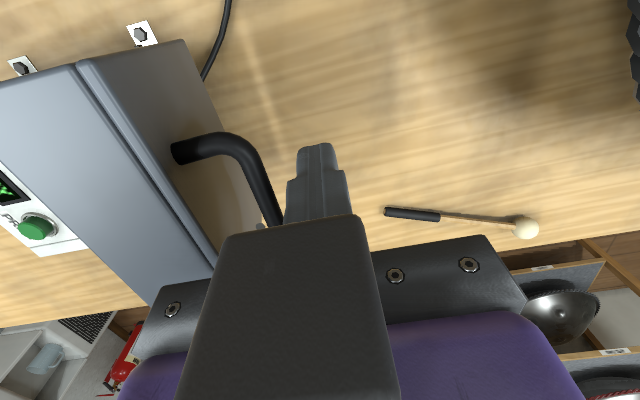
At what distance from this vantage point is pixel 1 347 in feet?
4.376

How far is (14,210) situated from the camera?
247 millimetres

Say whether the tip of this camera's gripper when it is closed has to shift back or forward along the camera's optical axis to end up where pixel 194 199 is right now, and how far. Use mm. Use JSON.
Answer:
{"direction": "back", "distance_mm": 38}

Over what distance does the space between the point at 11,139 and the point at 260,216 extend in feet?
0.564

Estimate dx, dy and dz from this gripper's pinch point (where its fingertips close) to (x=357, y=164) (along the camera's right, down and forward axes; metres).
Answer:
(0.049, -0.026, 0.191)

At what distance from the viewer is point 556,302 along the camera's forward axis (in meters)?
1.419

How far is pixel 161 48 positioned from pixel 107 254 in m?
0.101

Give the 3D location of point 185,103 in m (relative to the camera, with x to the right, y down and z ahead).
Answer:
(-0.072, -0.051, 0.143)

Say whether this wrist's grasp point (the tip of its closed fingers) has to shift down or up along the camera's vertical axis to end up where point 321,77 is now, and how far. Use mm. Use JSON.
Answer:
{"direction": "up", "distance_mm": 110}

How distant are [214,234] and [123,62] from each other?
7.7cm

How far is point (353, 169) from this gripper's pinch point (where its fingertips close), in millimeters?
201

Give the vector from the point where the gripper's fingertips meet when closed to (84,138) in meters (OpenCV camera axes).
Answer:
(-0.078, 0.000, -0.068)

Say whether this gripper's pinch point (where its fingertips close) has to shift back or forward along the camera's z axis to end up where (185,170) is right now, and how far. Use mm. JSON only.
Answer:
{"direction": "back", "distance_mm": 38}

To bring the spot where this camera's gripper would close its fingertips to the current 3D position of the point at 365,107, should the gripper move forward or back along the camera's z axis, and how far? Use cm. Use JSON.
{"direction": "forward", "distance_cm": 14.8}

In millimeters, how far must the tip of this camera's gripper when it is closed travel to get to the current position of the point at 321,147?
17

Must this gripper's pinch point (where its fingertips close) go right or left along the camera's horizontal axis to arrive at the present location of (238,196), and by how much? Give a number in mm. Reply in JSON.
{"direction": "left", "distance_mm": 58}

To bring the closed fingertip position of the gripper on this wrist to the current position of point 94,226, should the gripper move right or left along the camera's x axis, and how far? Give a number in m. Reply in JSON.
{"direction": "left", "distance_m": 0.090}

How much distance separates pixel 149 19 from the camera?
0.254m

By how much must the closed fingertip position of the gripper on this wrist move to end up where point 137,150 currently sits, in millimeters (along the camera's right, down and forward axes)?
(-64, 3, -63)

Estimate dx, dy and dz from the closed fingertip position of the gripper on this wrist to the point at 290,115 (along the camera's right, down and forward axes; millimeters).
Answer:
(-34, -77, 152)
